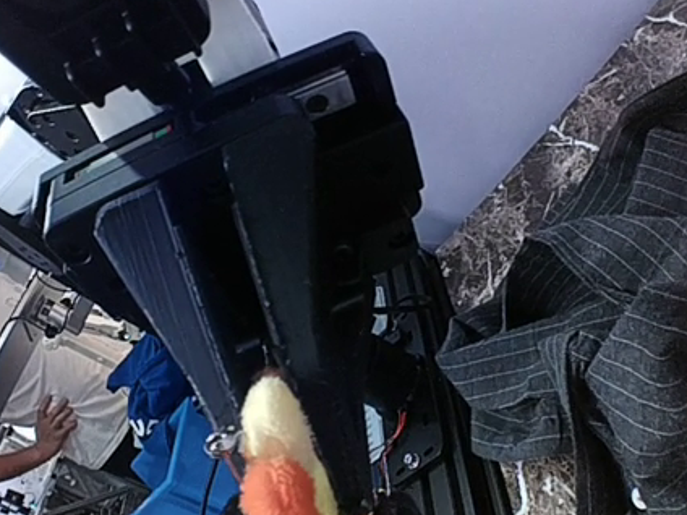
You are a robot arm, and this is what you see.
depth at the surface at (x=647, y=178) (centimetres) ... 32.8
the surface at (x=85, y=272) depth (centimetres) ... 13.6
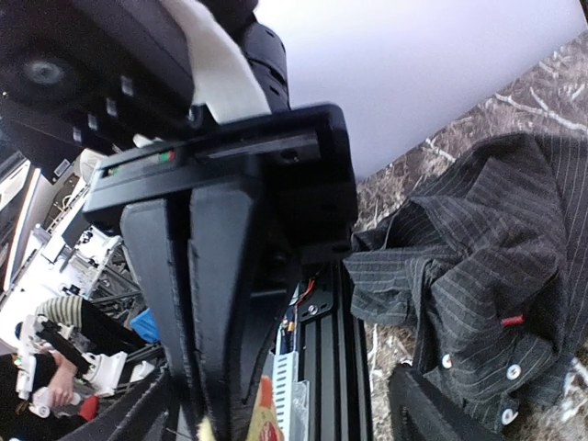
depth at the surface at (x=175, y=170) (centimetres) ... 9.3
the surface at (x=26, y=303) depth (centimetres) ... 231.3
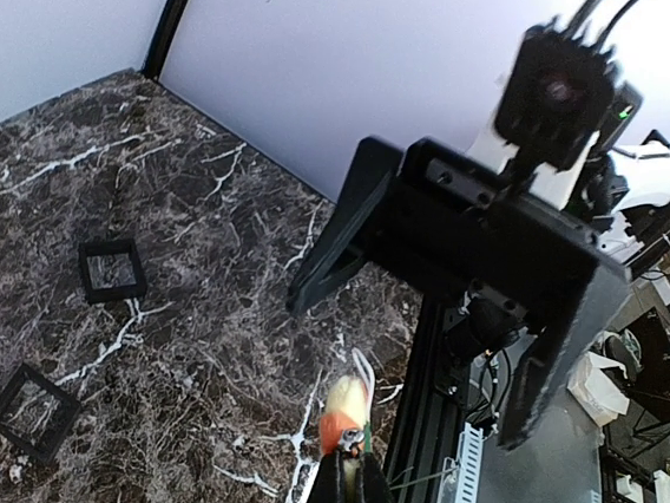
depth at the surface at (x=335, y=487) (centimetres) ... 7.5
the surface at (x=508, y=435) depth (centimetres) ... 11.7
